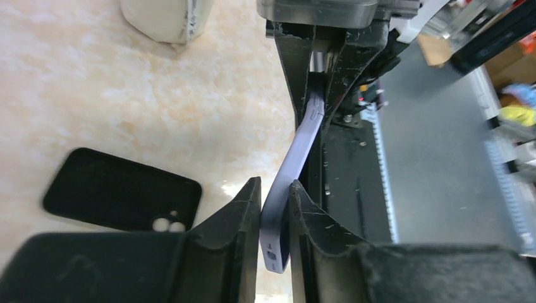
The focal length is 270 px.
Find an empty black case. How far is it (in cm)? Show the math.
Position in the image: (120, 199)
Edge pixels: (55, 176), (194, 217)
Size in the image = √((194 - 55)² + (217 - 176)²) = 145 px
Actual size ≈ 15.2 cm
Depth = focal length · actual size / size in the image = 270 · 15.2 / 145 = 28.3 cm
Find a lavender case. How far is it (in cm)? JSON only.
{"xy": [298, 151], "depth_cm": 16.0}
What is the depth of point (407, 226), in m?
0.453
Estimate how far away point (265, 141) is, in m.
0.415
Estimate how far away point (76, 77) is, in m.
0.340
